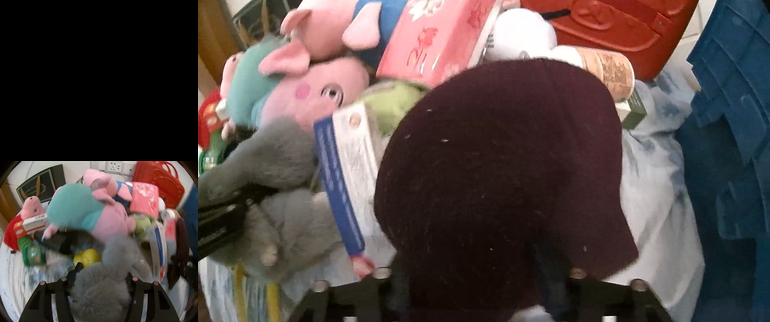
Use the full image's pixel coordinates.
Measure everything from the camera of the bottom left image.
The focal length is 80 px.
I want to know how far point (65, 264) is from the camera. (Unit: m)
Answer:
The depth is 0.157 meters.
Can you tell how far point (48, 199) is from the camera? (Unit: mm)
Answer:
Its depth is about 266 millimeters.
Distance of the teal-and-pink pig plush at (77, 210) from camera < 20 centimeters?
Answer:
yes
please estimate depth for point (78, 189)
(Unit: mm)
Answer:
About 99 millimeters from the camera.
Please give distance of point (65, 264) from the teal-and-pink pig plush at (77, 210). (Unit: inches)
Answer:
That's roughly 4.6 inches.
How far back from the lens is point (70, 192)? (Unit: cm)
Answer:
About 9.7 centimeters.
